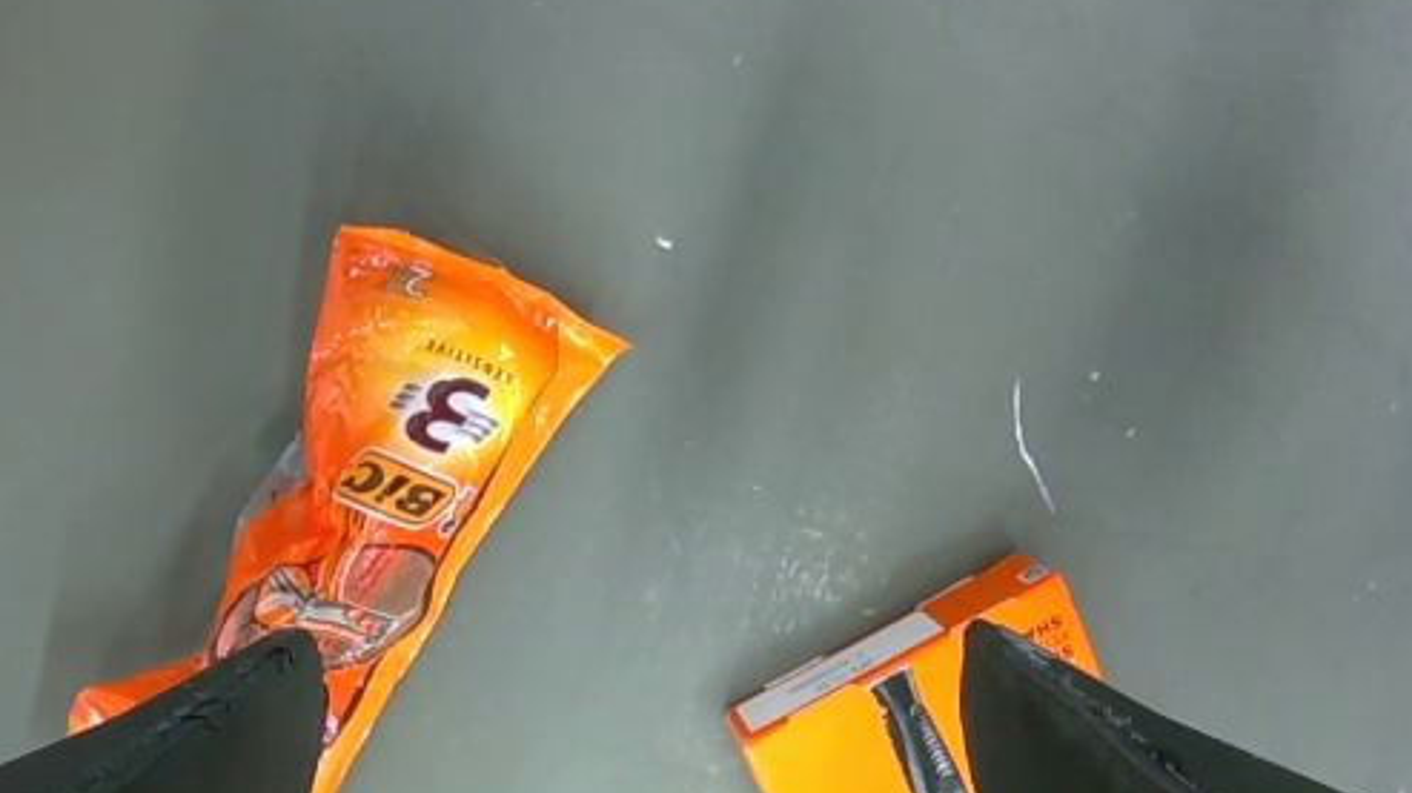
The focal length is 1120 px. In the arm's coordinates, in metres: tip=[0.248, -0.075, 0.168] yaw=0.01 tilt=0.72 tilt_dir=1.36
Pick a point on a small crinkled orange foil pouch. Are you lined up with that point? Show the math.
Small crinkled orange foil pouch: at (448, 365)
Spot straight below the gripper: (533, 486)
Error right in the image ≈ -0.022 m
Error up in the image ≈ 0.034 m
Image right, in the arm's axes = (cos(yaw), sin(yaw)) = (cos(0.01), sin(0.01)) = (1.000, 0.010)
Image up, in the arm's axes = (-sin(yaw), cos(yaw)) = (-0.010, 1.000)
Move = error right × image right + error up × image up = -0.022 × (1.000, 0.010) + 0.034 × (-0.010, 1.000) = (-0.022, 0.034) m
Goal = tip + move = (0.248, -0.075) + (-0.022, 0.034) = (0.226, -0.041) m
Distance to move = √((-0.022)² + 0.034²) = 0.040 m
Lined up (within 0.02 m)? 0.040 ≥ 0.02, so no
